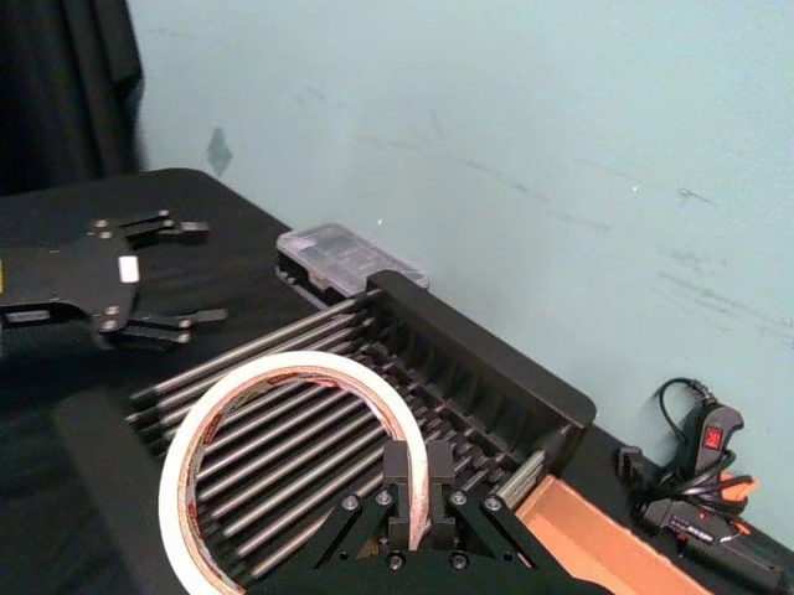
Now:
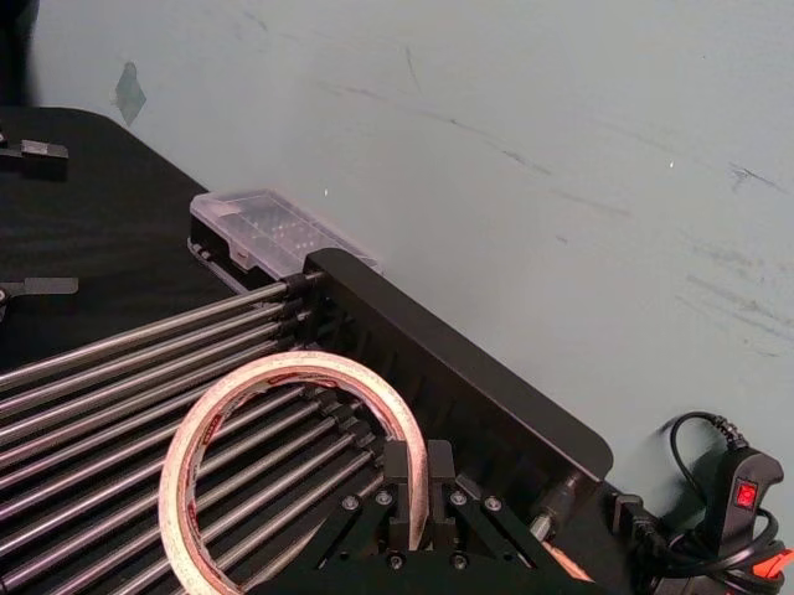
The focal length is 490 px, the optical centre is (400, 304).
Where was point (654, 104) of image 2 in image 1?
[616, 145]
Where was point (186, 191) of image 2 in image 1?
[272, 229]
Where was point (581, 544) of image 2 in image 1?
[591, 486]
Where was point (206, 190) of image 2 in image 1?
[288, 227]
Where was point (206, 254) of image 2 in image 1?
[292, 279]
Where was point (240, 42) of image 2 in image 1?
[304, 110]
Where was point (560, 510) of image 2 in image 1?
[552, 447]
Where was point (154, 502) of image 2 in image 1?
[277, 454]
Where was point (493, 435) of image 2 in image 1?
[510, 401]
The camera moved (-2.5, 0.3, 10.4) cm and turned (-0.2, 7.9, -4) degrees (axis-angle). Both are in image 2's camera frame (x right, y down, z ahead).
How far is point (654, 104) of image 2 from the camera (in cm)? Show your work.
Same point in image 1: (616, 145)
Lens distortion: small
With the camera's turn undone = (616, 145) rotated by (0.2, -7.9, 4) degrees = (550, 164)
Parallax in x = 550 - 654 = -104 px
Pixels from centre = 550 - 400 = 150 px
Depth = (focal length * move right - pixels from centre * move ahead) / parallax = (490 * (-2.5) - 150 * 10.4) / (-104) = (-1225 - 1560) / (-104) = -2785 / (-104) = 26.8 cm
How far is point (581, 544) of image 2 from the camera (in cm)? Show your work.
Same point in image 1: (591, 486)
Lens distortion: small
With the camera's turn undone = (591, 486) rotated by (0.2, -7.9, 4) degrees = (504, 487)
Parallax in x = 504 - 581 = -77 px
Pixels from centre = 504 - 400 = 104 px
Depth = (focal length * move right - pixels from centre * move ahead) / parallax = (490 * (-2.5) - 104 * 10.4) / (-77) = (-1225 - 1081.6) / (-77) = -2306.6 / (-77) = 30.0 cm
